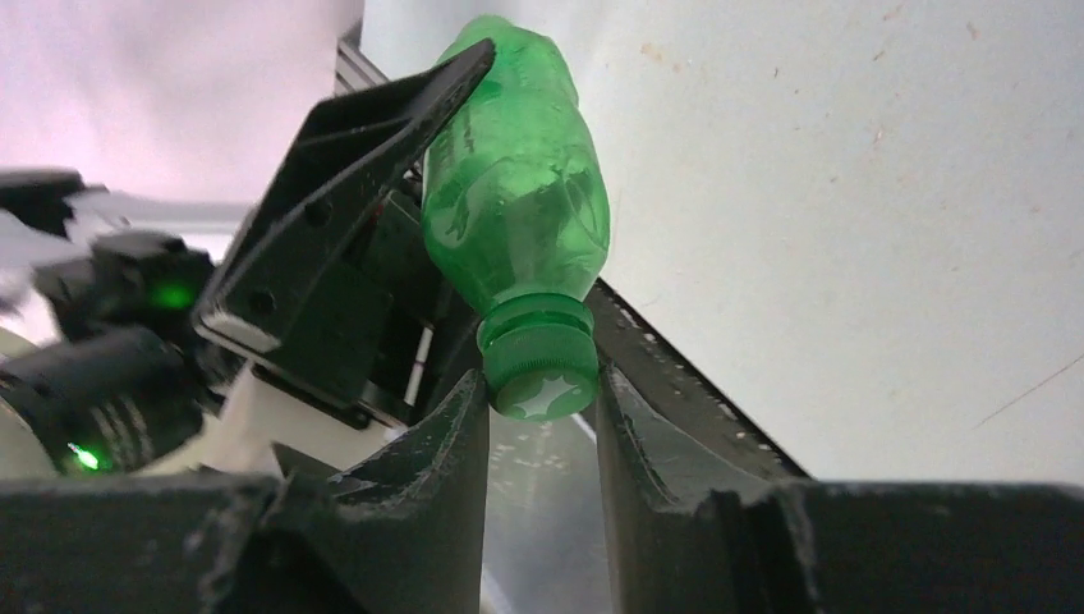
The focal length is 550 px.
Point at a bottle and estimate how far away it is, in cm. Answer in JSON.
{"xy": [518, 205], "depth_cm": 15.8}
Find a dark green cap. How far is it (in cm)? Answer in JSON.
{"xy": [541, 366], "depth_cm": 13.4}
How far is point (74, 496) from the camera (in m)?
0.034
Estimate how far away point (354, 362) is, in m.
0.199
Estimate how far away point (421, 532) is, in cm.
7.5
